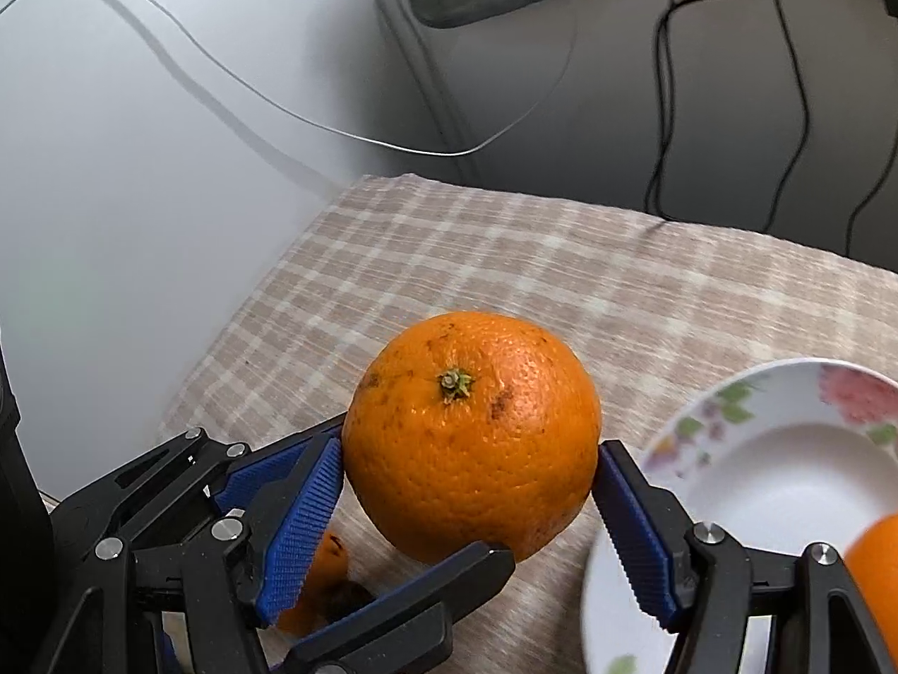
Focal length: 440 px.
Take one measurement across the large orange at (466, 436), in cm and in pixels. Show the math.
Actual size ≈ 6.5 cm
Edge pixels: (342, 441), (599, 432)
Apparent size = √((599 − 342)² + (441 − 432)²) = 257 px
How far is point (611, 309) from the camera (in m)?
0.236
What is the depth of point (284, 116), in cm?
36.2
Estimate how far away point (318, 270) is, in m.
0.365
